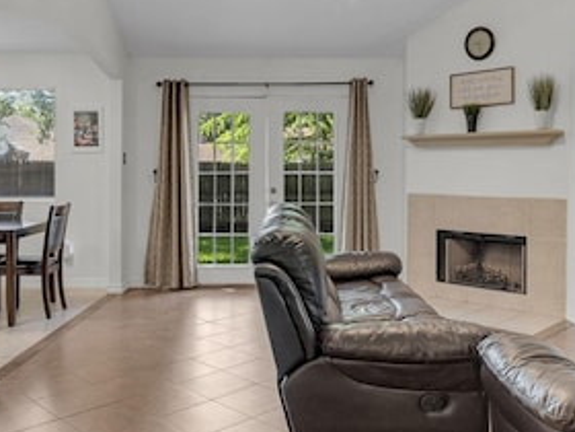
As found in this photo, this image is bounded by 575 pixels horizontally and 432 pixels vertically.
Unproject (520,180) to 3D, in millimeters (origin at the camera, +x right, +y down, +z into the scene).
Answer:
(1869, -290, 5224)

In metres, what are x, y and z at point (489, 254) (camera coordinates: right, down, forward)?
(1.73, 0.32, 5.61)

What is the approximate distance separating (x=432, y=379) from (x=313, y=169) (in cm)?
469

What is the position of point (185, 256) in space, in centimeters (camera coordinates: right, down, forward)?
(-103, 40, 675)

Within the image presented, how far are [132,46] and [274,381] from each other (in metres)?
4.17

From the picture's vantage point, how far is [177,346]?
4.52 m

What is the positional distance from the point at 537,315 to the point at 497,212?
0.88m

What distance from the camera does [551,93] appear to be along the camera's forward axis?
191 inches

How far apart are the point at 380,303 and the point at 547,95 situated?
8.26ft

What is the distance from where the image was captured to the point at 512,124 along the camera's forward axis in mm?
5257

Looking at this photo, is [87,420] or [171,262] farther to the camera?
[171,262]

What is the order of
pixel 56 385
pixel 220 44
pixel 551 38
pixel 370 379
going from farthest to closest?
pixel 220 44 > pixel 551 38 > pixel 56 385 > pixel 370 379

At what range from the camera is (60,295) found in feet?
18.8

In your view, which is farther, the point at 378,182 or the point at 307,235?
the point at 378,182

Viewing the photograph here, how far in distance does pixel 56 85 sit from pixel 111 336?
3151 millimetres

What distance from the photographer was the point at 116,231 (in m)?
6.58

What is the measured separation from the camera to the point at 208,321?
5.28 metres

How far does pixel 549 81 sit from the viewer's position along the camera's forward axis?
191 inches

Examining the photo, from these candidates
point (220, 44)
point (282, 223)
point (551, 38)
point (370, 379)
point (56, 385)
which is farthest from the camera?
point (220, 44)

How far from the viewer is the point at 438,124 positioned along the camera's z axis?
5.96 metres

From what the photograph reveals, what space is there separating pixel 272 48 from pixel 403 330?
15.7 ft

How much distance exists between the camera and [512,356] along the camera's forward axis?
1931 millimetres

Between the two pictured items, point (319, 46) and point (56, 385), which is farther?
point (319, 46)
